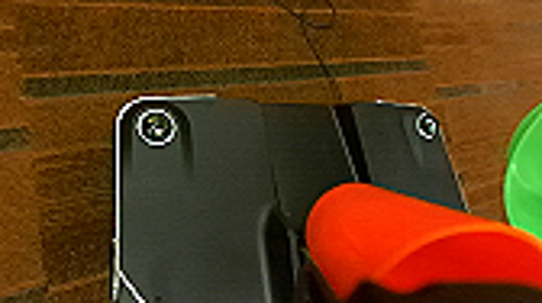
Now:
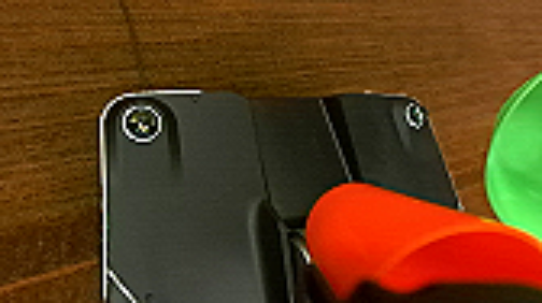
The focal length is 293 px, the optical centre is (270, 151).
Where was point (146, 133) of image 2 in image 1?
[161, 136]
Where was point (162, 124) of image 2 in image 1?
[175, 127]
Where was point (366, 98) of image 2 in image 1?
[377, 107]
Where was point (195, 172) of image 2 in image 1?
[206, 176]
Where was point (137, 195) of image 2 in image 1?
[149, 197]
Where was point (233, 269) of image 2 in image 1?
[242, 274]
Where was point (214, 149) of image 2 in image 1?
[226, 154]
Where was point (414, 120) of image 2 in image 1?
[424, 130]
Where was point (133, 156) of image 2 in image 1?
[147, 159]
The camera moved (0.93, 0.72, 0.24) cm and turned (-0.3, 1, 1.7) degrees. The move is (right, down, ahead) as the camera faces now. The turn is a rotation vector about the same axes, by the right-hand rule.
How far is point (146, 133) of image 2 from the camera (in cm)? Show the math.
Match in image 1: (161, 136)
Lens distortion: small
Corrected for the turn = (161, 136) rotated by (0.3, -1, -1.7) degrees = (155, 138)
Shift in x = 155 - 146 = 9 px, too small to triangulate
Depth ≈ 42.6 cm
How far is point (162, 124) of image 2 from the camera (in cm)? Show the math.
Match in image 1: (175, 127)
Lens distortion: small
Corrected for the turn = (175, 127) rotated by (0.3, -1, -1.7) degrees = (169, 128)
Shift in x = 169 - 162 = 7 px, too small to triangulate
Depth ≈ 44.2 cm
